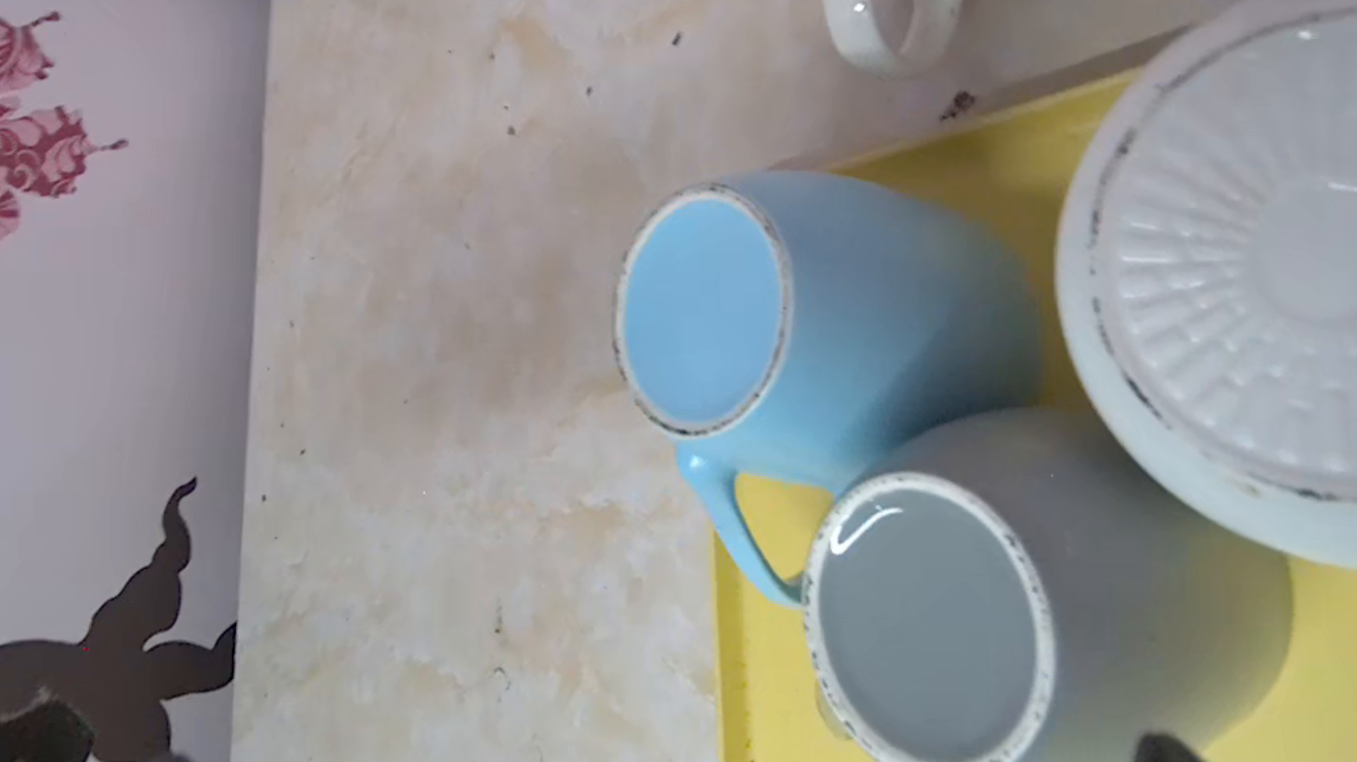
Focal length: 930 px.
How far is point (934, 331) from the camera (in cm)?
22.4
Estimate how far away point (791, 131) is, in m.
0.344
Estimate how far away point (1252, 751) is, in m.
0.220
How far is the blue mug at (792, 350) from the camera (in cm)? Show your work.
Real size ≈ 8.8 cm
Edge pixels: (679, 451), (949, 212)
Size in the image = √((949 − 679)² + (451 − 212)²) = 361 px
Distance from the camera = focal length × real size / size in the image = 930 × 8.8 / 361 = 22.7 cm
